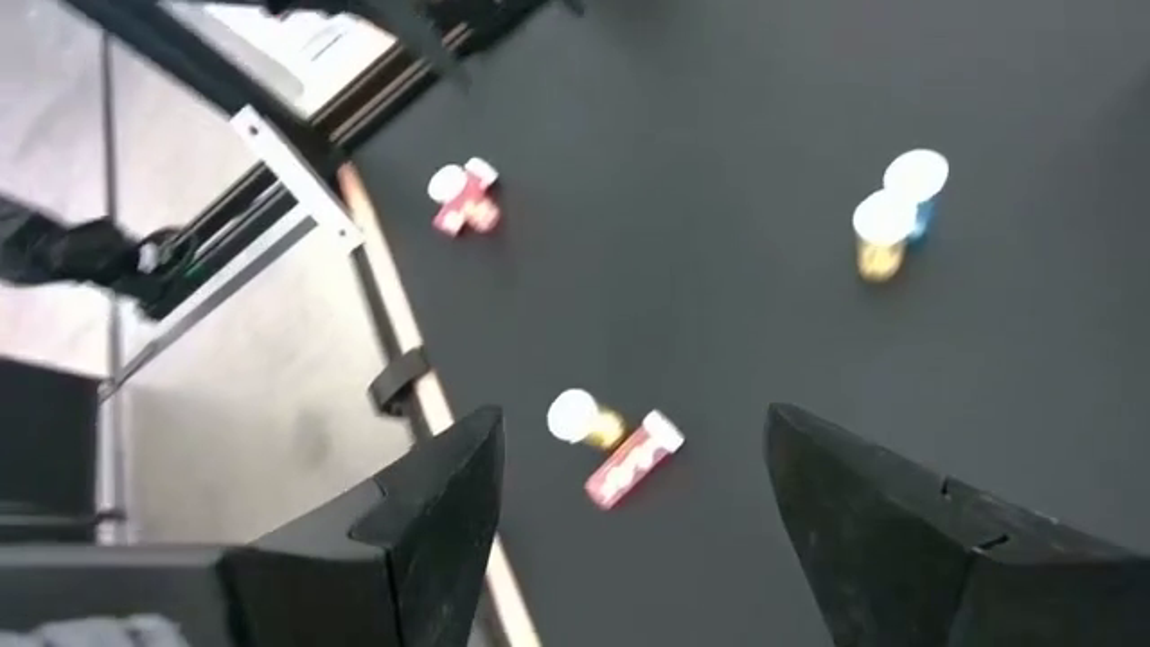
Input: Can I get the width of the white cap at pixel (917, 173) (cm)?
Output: 2.8 centimetres
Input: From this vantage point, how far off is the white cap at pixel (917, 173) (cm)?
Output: 29.9 centimetres
